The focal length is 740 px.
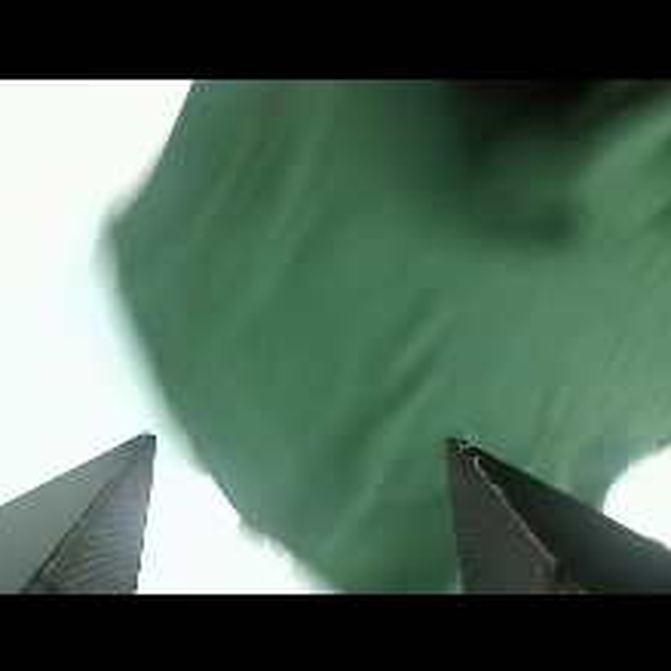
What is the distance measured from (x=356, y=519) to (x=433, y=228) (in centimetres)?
14.5

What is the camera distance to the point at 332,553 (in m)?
0.357

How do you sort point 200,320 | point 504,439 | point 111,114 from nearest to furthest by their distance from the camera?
1. point 111,114
2. point 200,320
3. point 504,439

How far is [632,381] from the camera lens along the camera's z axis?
43.6cm

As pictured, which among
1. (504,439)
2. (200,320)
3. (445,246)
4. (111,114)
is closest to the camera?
(111,114)

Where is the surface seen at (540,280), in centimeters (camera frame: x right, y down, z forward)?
(10.0, -2.7, 36.3)

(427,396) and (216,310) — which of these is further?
(427,396)

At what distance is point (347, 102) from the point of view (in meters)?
0.273

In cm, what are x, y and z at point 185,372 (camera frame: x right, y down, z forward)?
(-5.7, 1.4, 27.9)

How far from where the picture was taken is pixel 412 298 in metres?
0.325

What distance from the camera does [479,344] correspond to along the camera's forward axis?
357 mm

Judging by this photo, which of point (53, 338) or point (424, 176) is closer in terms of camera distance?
point (53, 338)

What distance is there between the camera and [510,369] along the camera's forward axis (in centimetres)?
37.6

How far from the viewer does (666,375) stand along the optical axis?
451mm

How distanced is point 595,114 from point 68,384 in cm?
25.6

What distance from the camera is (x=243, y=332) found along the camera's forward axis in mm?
286

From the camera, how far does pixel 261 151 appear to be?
26.2 cm

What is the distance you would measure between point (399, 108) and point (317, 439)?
0.471ft

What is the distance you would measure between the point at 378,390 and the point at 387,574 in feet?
0.368

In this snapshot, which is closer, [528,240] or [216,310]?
[216,310]

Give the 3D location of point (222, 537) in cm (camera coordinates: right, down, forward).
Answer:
(-4.9, 8.8, 31.8)

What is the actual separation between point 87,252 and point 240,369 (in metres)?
0.078

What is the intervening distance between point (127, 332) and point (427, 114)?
144 mm
